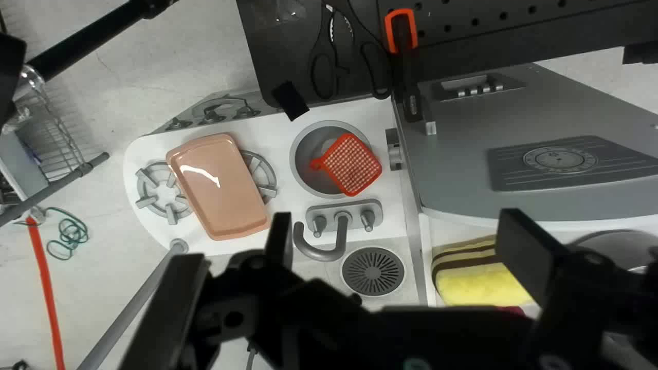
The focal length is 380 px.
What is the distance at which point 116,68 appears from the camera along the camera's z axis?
3.843 feet

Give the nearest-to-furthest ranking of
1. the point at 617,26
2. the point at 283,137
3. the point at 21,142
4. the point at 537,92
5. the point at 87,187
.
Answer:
1. the point at 617,26
2. the point at 537,92
3. the point at 283,137
4. the point at 21,142
5. the point at 87,187

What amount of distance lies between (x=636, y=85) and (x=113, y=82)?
5.061ft

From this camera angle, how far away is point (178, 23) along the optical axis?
109.4cm

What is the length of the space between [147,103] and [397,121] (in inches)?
37.36

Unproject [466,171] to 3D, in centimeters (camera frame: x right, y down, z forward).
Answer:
(13.2, -1.3, 36.1)

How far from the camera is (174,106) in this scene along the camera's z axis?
1209 millimetres

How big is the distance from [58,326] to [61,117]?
3.440 feet

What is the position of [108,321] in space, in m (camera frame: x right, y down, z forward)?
(-0.981, 0.613, 1.687)

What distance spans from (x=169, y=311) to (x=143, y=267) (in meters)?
1.63

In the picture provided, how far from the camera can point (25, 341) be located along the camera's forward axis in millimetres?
1801

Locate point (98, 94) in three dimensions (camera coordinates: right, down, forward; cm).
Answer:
(-73.7, -29.2, 121.4)

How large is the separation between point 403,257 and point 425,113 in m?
1.03

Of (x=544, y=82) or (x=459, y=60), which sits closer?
(x=459, y=60)

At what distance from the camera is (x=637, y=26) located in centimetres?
35.1

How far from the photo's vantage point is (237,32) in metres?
1.09

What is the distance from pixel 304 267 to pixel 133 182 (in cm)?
84.6

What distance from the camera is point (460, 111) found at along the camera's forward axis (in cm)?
52.2

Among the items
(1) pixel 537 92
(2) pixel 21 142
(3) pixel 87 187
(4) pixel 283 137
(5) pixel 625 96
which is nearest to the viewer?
(1) pixel 537 92

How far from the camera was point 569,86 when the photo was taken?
1.704ft

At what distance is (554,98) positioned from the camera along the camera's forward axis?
1.611 feet

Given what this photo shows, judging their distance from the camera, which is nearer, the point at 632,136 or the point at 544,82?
the point at 632,136

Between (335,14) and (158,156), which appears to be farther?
(158,156)
